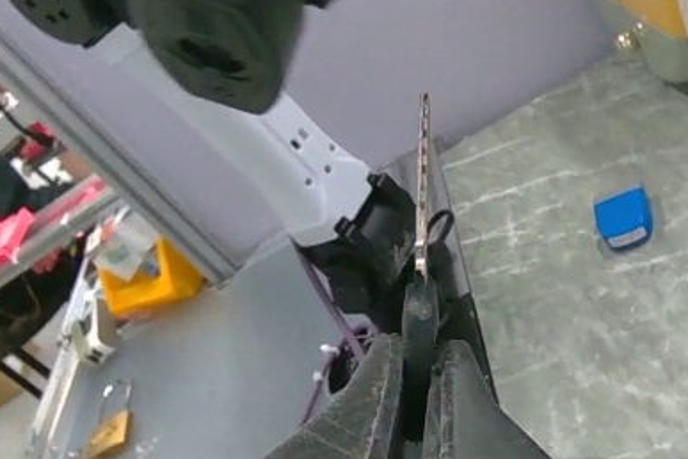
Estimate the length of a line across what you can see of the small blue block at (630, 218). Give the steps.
Real span ~ 4.4 cm
Opposite edges: (597, 230), (651, 211)
Span in the image = sqrt((651 - 597)**2 + (230 - 211)**2) = 57 px
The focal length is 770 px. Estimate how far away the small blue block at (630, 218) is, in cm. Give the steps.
Depth = focal length * real span / span in the image = 770 * 4.4 / 57 = 59.4 cm
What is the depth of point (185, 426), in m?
0.764
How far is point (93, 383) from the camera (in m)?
0.911
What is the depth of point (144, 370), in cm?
88.0
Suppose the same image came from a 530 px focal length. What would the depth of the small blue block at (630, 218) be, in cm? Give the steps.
Depth = focal length * real span / span in the image = 530 * 4.4 / 57 = 40.9 cm
